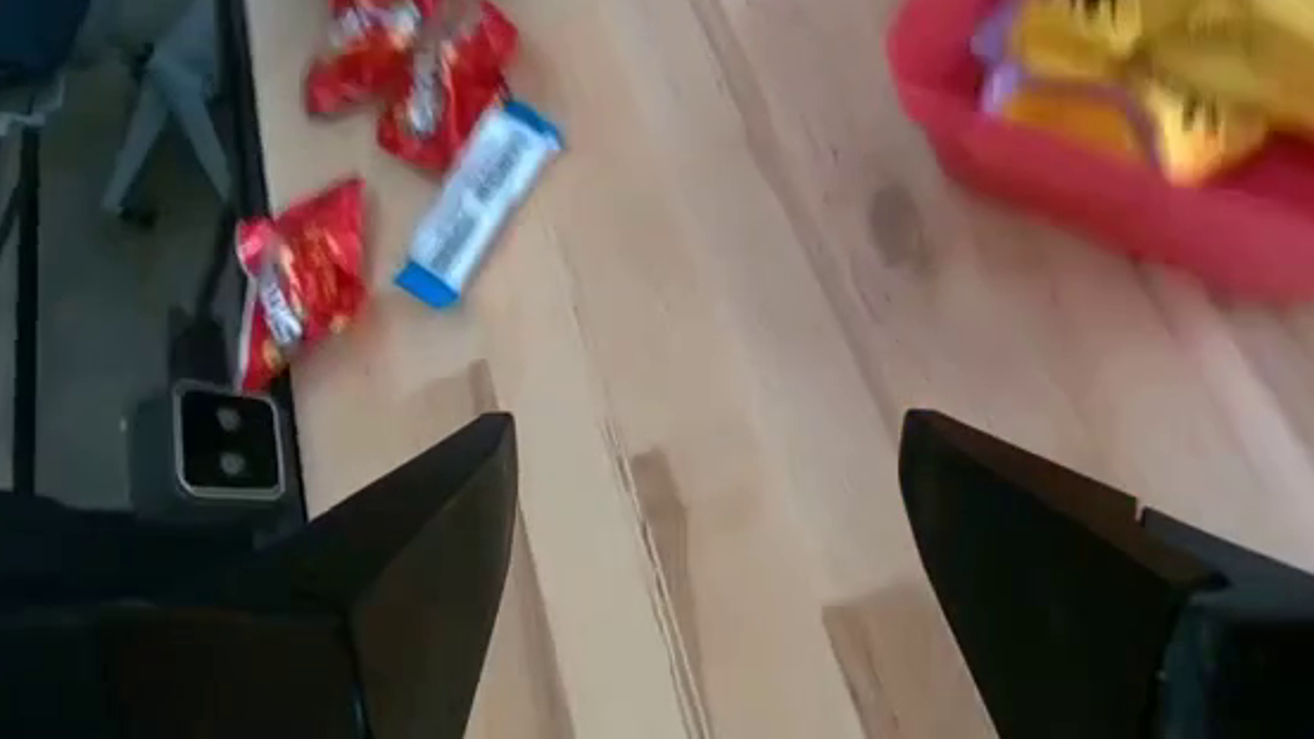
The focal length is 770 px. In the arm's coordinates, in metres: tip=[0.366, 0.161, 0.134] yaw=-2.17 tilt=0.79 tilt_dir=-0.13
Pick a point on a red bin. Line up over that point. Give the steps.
Red bin: pixel (1279, 231)
Where the gripper would land: (873, 508)
Gap right in the picture ~ 0.094 m
Gap up in the picture ~ 0.047 m
Picture right, in the arm's axes = (cos(yaw), sin(yaw)) = (cos(-2.17), sin(-2.17)) = (-0.564, -0.826)
Picture up, in the arm's axes = (-sin(yaw), cos(yaw)) = (0.826, -0.564)
Move = gap right * picture right + gap up * picture up = 0.094 * (-0.564, -0.826) + 0.047 * (0.826, -0.564) = (-0.014, -0.104) m
Target = tip + move = (0.366, 0.161) + (-0.014, -0.104) = (0.352, 0.057) m
Length of the move = sqrt((-0.014)**2 + (-0.104)**2) = 0.105 m
Lined up before the move (within 0.02 m)? 0.105 >= 0.02, so no
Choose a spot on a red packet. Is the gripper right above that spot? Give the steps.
Red packet: pixel (295, 248)
Where the gripper would land: (873, 508)
Gap right in the picture ~ -0.224 m
Gap up in the picture ~ 0.111 m
Picture right, in the arm's axes = (cos(yaw), sin(yaw)) = (cos(-2.17), sin(-2.17)) = (-0.564, -0.826)
Picture up, in the arm's axes = (-sin(yaw), cos(yaw)) = (0.826, -0.564)
Move = gap right * picture right + gap up * picture up = -0.224 * (-0.564, -0.826) + 0.111 * (0.826, -0.564) = (0.218, 0.122) m
Target = tip + move = (0.366, 0.161) + (0.218, 0.122) = (0.584, 0.283) m
Length of the move = sqrt(0.218**2 + 0.122**2) = 0.250 m
Lined up (within 0.02 m)? 0.250 >= 0.02, so no
